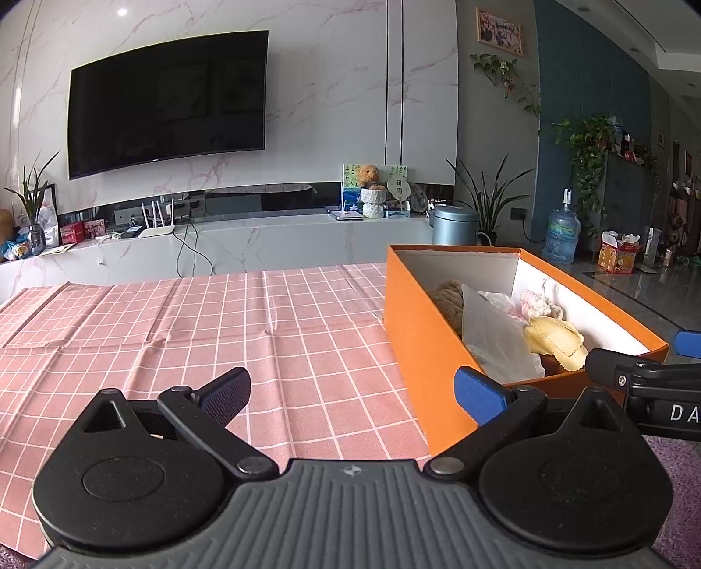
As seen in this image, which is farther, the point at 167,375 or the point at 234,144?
the point at 234,144

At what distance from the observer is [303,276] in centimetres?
63.4

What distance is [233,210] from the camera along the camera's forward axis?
1719mm

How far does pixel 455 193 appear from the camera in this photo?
200.1cm

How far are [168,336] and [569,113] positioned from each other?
2976 millimetres

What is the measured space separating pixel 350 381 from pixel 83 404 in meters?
0.316

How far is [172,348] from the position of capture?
38.3 cm

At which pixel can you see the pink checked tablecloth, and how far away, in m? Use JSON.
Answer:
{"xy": [175, 333], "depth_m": 0.416}

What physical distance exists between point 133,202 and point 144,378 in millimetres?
1704

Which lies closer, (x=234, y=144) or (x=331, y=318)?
(x=331, y=318)

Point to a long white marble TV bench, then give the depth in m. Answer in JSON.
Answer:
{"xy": [263, 236], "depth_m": 1.561}

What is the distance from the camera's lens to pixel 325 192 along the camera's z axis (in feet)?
5.952

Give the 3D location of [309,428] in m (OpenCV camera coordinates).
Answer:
(-0.040, 0.123, 0.279)

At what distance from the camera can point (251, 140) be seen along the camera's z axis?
149.8cm

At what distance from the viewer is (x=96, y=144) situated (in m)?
1.242

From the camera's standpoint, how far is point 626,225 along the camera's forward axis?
6.982 ft

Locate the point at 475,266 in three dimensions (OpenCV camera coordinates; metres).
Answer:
(0.175, -0.038, 0.443)

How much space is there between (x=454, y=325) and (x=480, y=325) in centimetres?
2.5

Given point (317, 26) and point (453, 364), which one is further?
point (317, 26)

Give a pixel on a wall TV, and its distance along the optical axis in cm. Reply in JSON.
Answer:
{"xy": [166, 101], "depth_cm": 128.4}
